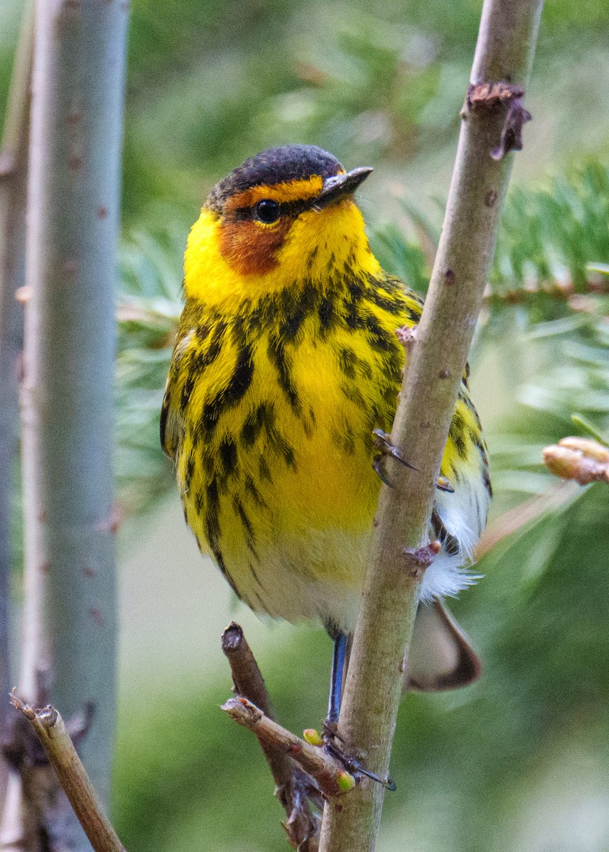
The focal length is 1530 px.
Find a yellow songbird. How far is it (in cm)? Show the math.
Pixel: (305, 409)
Edge pixels: (246, 162), (412, 686)
Size in the image = √((412 − 246)² + (686 − 162)²) = 550 px
Real size ≈ 9.6 cm
Depth = focal length × real size ÷ size in the image = 1530 × 9.6 ÷ 550 = 26.7 cm
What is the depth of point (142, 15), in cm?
34.0
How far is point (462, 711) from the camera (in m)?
0.306
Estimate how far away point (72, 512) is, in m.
0.255
